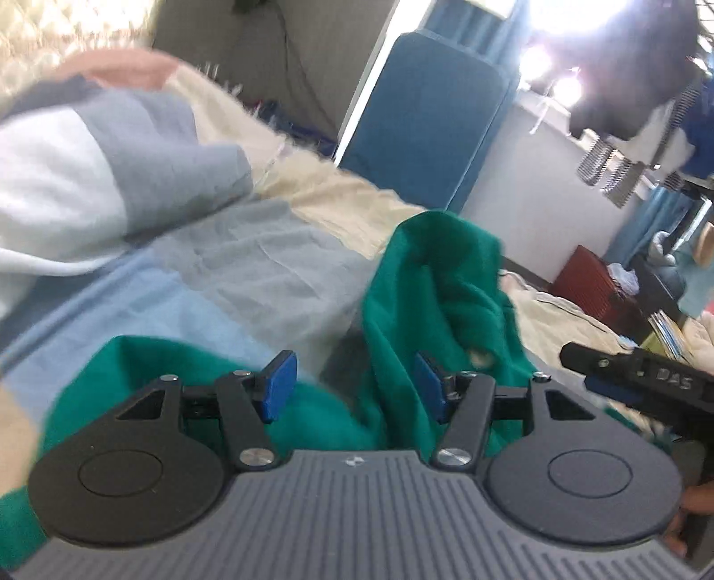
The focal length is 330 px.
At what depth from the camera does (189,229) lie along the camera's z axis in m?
0.29

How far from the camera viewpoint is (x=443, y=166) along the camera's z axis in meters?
0.94

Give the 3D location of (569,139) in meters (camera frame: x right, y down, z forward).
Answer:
(1.221, -0.802, 1.529)

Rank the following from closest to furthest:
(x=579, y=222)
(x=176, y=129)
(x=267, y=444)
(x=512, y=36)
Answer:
1. (x=267, y=444)
2. (x=176, y=129)
3. (x=512, y=36)
4. (x=579, y=222)

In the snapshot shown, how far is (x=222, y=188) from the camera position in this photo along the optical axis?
0.32 metres

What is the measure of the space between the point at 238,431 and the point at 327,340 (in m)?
0.20

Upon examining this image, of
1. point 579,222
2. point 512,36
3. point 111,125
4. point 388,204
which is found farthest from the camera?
point 579,222

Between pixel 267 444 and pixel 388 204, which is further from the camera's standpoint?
pixel 388 204

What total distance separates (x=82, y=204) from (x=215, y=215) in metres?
0.16

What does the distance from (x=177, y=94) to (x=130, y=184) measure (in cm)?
20.7

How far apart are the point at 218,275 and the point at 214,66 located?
0.92 m

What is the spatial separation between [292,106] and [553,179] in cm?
154.8

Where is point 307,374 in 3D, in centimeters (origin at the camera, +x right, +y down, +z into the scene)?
(-3.7, 7.0, 23.8)

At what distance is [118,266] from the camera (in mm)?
225

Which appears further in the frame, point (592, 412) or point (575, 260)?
point (575, 260)

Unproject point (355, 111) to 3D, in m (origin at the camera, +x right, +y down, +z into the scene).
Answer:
(-0.005, -0.520, 0.953)

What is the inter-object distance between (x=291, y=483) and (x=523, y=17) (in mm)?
1988

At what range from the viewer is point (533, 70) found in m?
1.27

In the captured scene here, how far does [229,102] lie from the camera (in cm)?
40.4

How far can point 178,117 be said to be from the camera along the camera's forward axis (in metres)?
0.28

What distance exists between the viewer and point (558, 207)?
1.76m

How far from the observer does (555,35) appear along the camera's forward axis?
37.86 inches

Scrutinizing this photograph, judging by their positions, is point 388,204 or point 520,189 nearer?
point 388,204
